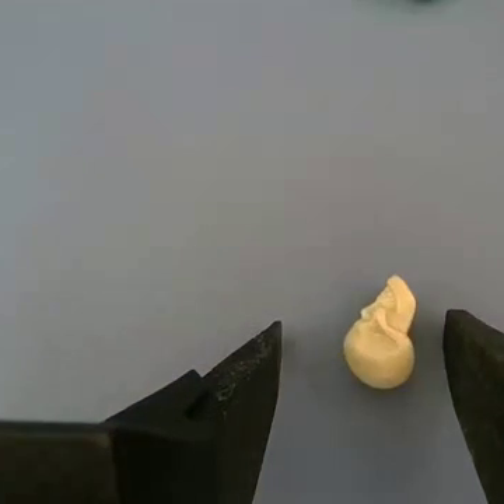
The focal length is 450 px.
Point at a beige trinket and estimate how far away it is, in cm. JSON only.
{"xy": [381, 336], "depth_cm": 9.7}
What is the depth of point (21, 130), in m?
0.120
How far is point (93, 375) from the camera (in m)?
0.106
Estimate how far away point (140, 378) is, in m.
0.106
